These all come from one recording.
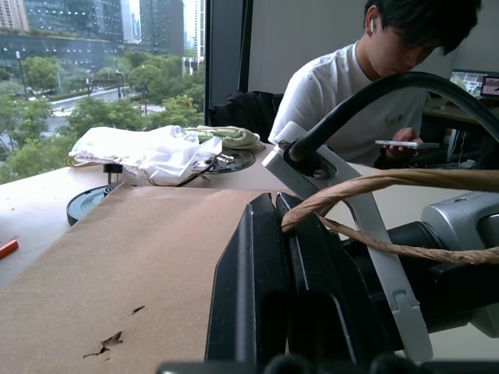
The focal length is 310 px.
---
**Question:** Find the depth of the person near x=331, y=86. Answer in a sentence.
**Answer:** Along the camera's viewing axis, the person near x=331, y=86 is 87.1 centimetres out.

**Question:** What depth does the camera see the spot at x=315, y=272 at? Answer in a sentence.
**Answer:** From the lens, the spot at x=315, y=272 is about 6.1 centimetres away.

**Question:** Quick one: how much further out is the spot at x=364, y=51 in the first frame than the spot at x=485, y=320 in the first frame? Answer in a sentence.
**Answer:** The spot at x=364, y=51 in the first frame is farther from the camera than the spot at x=485, y=320 in the first frame by 70.9 centimetres.

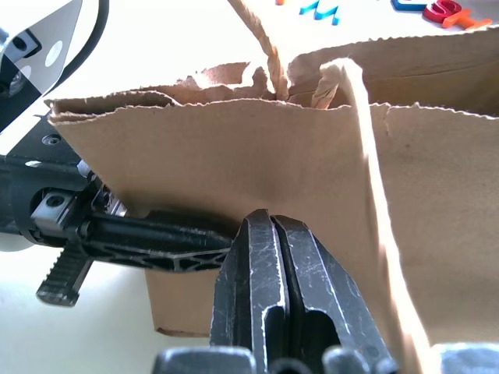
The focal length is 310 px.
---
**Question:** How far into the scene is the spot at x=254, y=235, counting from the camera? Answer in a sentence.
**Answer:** The depth of the spot at x=254, y=235 is 7.4 centimetres.

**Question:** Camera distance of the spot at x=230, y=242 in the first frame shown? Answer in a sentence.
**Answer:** The camera sees the spot at x=230, y=242 in the first frame shown at a depth of 7.4 centimetres.

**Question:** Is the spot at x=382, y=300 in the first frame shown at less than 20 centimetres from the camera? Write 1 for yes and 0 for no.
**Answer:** 1

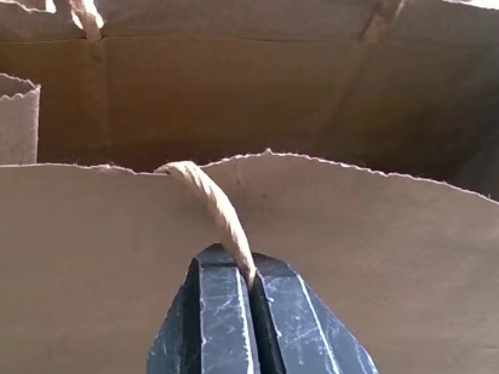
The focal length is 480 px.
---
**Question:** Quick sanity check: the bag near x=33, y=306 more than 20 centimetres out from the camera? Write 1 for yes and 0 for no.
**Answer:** 0

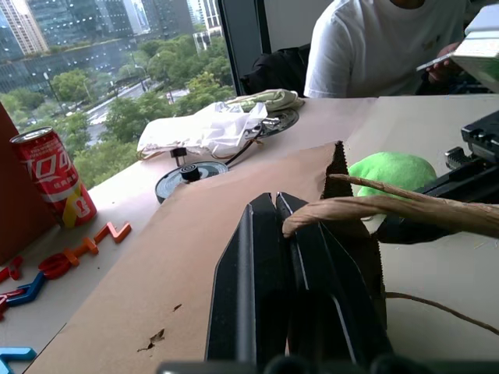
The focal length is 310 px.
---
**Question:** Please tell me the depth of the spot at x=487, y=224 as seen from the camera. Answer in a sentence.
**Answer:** The estimated depth of the spot at x=487, y=224 from the camera is 5.9 centimetres.

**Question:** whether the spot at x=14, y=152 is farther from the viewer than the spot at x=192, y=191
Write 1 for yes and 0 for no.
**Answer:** 1

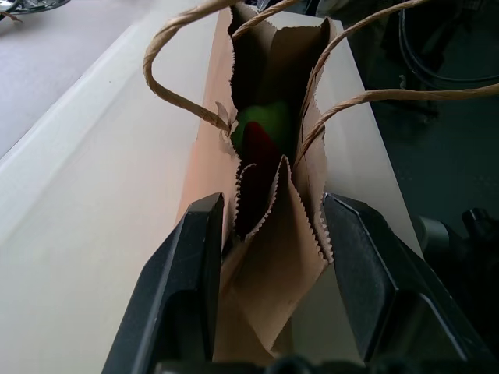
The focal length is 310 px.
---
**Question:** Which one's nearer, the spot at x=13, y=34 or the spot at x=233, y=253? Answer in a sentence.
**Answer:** Comparing the spot at x=13, y=34 with the spot at x=233, y=253, the nearer to the camera is the spot at x=233, y=253.

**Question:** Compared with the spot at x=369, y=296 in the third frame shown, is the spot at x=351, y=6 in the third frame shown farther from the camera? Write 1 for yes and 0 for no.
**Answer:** 1

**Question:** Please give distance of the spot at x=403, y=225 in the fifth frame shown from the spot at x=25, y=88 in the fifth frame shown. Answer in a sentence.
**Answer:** A string stretched from the spot at x=403, y=225 in the fifth frame shown to the spot at x=25, y=88 in the fifth frame shown would measure 39.9 centimetres.

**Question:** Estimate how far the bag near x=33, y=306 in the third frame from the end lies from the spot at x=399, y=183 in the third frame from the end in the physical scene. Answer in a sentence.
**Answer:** Going straight from the spot at x=399, y=183 in the third frame from the end to the bag near x=33, y=306 in the third frame from the end covers 8.8 centimetres.

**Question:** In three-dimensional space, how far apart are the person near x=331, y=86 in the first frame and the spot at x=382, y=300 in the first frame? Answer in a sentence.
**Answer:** Between the person near x=331, y=86 in the first frame and the spot at x=382, y=300 in the first frame, the distance is 84.0 centimetres.

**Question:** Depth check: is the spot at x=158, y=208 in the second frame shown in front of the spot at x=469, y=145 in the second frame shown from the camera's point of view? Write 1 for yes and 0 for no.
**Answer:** 0

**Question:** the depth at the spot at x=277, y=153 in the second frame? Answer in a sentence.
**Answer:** The camera sees the spot at x=277, y=153 in the second frame at a depth of 8.9 centimetres.

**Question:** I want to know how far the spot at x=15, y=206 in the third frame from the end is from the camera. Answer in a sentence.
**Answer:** In camera coordinates, the spot at x=15, y=206 in the third frame from the end has a depth of 8.7 centimetres.

